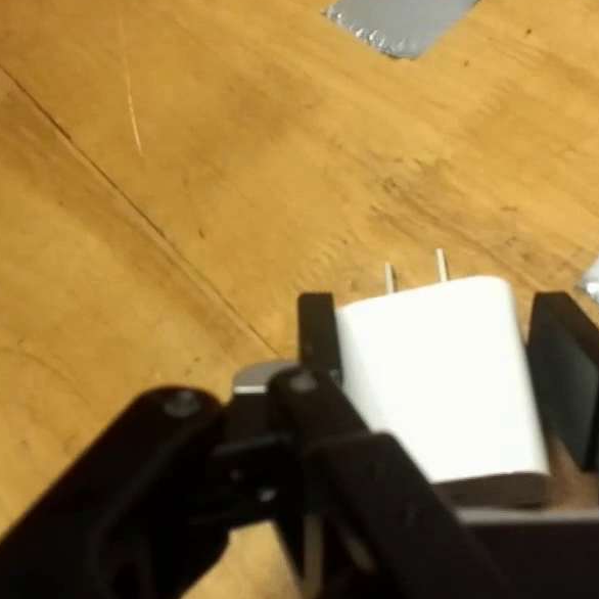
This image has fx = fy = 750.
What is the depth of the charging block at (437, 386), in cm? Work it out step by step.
Physical size ~ 4.3 cm
Opposite edges: (417, 288), (457, 481)
Size in the image = sqrt((457 - 417)**2 + (481 - 288)**2) = 197 px
Depth = focal length * physical size / size in the image = 750 * 4.3 / 197 = 16.4 cm
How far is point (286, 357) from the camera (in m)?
0.217
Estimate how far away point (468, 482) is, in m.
0.148
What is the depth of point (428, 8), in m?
0.258
